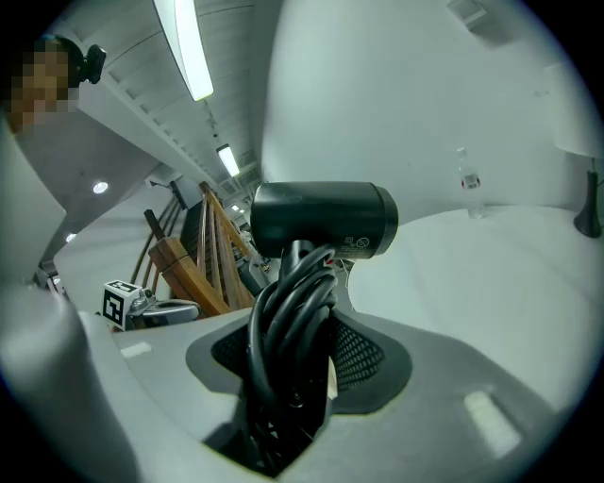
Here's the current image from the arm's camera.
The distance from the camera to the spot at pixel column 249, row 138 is 230 cm.
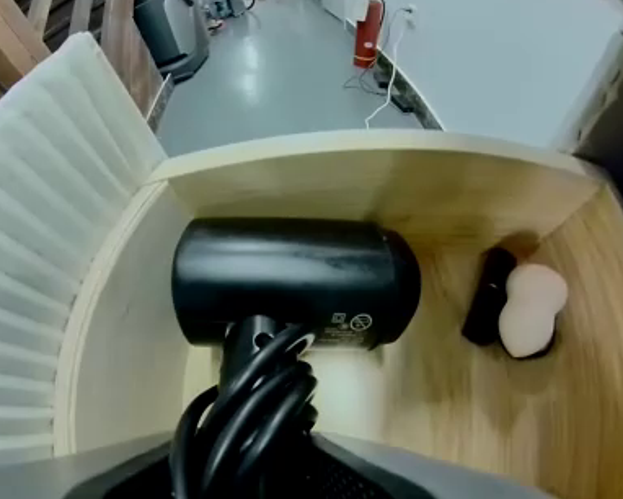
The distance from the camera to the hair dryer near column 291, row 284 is 11 cm.
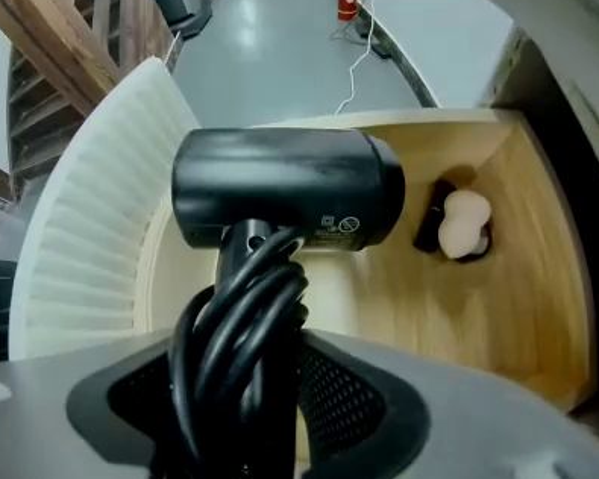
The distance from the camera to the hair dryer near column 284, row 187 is 11 cm.
